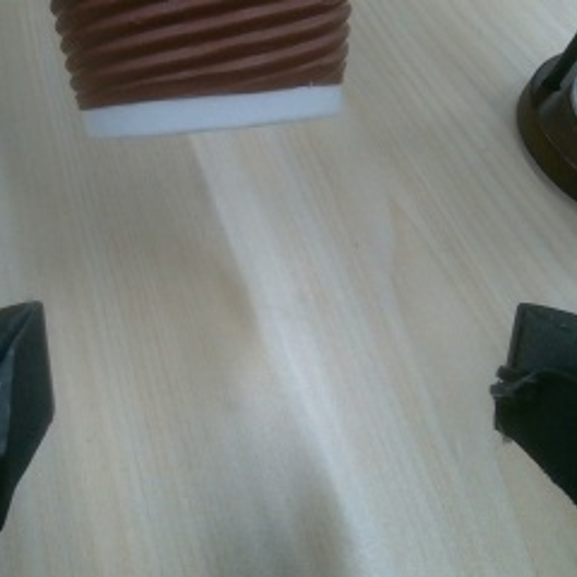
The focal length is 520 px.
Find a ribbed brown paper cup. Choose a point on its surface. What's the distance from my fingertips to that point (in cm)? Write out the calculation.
Where the fingertips would meet: pixel (266, 319), depth ≈ 11.2 cm
Ribbed brown paper cup: pixel (181, 66), depth ≈ 9.4 cm
Forward = object depth − fingertip depth = 9.4 − 11.2 = -1.8 cm
Right of the fingertips ≈ -1.7 cm
Down from the fingertips ≈ -4.7 cm
Total distance = √(forward² + right² + down²) = √((-1.8)² + (-1.7)² + (-4.7)²) = 5.3 cm
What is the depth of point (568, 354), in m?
0.077
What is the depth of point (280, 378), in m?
0.166
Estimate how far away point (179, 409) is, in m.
0.158
